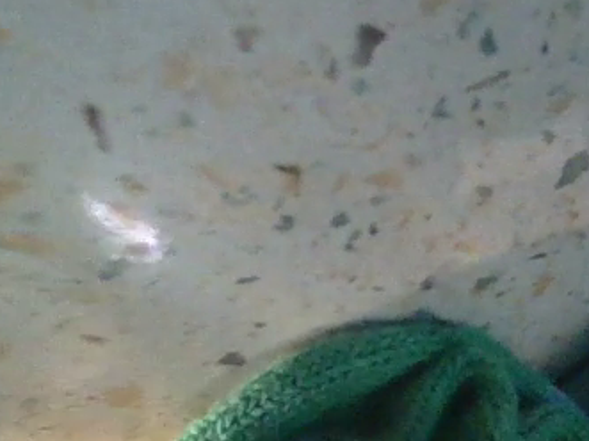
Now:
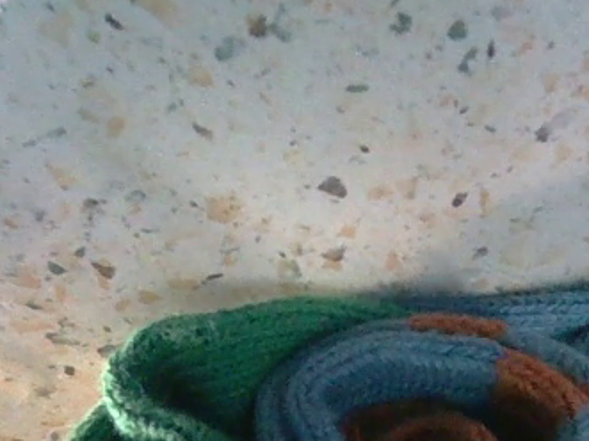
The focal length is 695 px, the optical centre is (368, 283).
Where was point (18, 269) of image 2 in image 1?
out of view
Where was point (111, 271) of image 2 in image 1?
out of view
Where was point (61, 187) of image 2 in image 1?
out of view
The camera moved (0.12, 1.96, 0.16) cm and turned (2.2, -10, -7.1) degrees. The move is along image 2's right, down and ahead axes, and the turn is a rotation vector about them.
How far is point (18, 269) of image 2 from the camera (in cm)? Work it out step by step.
Match in image 1: out of view, so can't triangulate
Depth by eye ≈ 7.4 cm
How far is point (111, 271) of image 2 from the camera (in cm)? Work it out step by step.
Match in image 1: out of view, so can't triangulate
Depth by eye ≈ 7.6 cm
